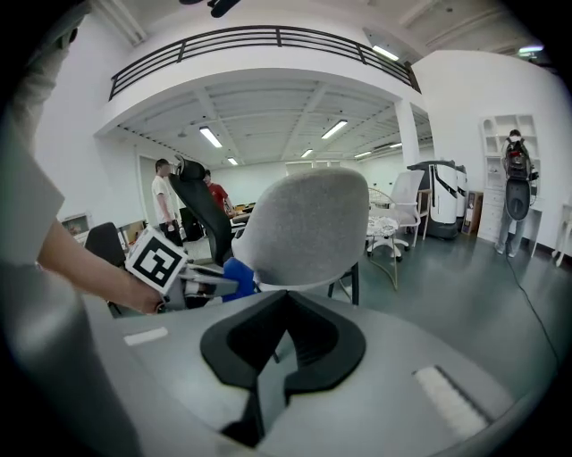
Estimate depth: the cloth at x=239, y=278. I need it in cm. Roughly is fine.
25 centimeters
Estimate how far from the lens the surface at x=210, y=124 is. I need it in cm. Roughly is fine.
245 centimeters
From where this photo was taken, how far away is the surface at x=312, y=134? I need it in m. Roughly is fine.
3.95 meters
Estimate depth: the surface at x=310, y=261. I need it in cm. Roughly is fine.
29 centimeters
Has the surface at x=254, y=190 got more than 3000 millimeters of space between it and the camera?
Yes
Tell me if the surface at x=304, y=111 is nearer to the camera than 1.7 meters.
No
